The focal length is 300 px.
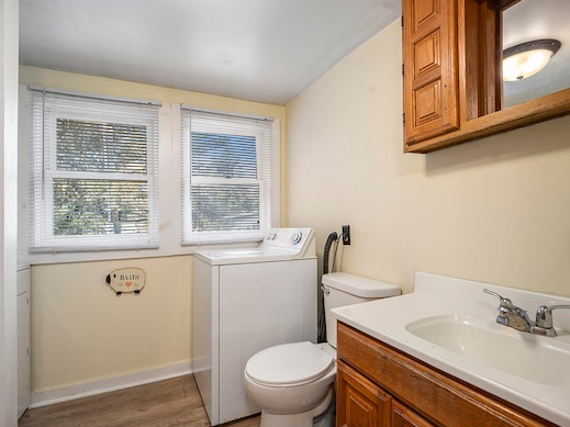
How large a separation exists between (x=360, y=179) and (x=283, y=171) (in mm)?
1117

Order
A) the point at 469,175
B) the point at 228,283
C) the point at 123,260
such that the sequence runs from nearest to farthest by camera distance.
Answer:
the point at 469,175, the point at 228,283, the point at 123,260

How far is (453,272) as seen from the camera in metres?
1.32

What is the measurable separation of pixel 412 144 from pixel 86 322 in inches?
96.1

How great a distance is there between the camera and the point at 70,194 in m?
2.18

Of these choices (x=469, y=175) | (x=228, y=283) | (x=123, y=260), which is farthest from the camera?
(x=123, y=260)

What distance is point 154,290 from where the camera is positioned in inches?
93.0

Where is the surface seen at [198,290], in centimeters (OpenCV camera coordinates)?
(-64, 57, 220)

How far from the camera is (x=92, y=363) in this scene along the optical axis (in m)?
2.17

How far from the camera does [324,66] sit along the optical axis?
7.10 ft

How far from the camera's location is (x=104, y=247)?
2.22 metres

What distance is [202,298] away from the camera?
2053 millimetres

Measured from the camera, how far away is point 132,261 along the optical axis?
7.57 ft

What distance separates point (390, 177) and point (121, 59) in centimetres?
193

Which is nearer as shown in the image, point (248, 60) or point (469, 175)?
point (469, 175)

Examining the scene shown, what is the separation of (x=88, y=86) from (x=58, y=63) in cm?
21

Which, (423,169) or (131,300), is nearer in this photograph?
(423,169)

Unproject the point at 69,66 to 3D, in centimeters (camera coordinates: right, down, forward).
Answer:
(-150, -103, 213)

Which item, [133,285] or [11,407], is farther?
[133,285]

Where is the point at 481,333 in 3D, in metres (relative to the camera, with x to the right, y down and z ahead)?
(0.70, 0.43, 1.05)

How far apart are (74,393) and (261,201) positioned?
2005mm

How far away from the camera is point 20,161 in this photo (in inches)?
80.4

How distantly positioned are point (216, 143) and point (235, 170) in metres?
0.28
